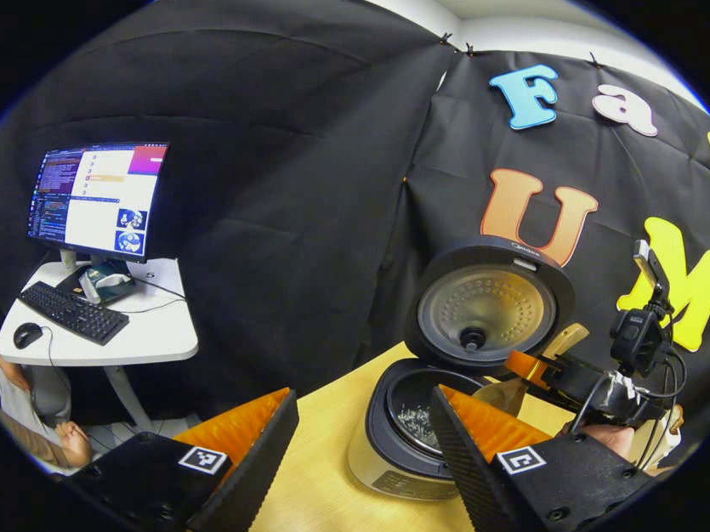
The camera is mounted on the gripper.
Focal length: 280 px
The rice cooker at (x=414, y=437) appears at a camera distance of 225 mm.
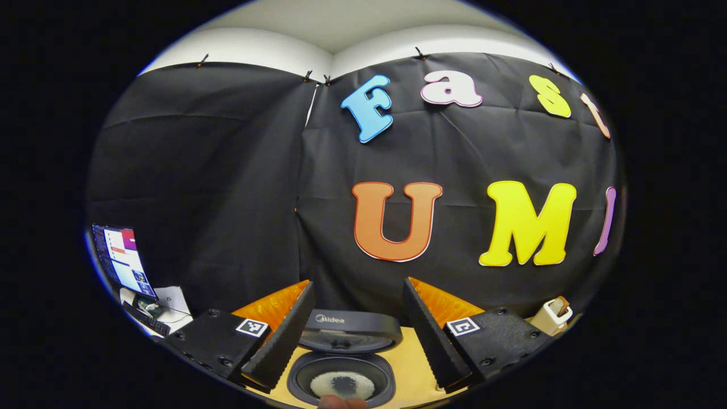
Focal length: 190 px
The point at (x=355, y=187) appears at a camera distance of 643 mm.
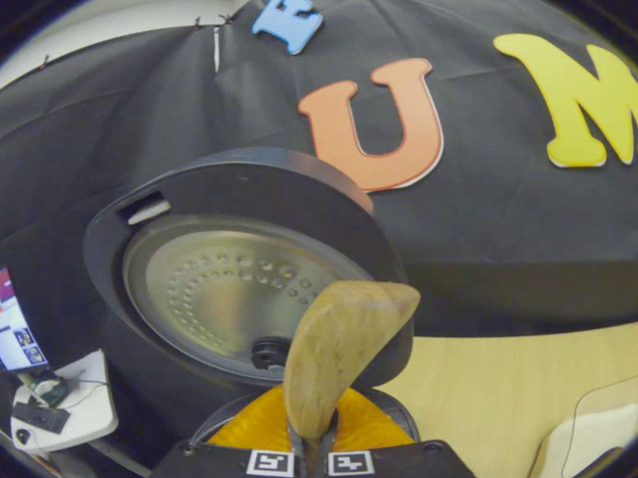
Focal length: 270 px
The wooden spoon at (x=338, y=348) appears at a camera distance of 81 mm.
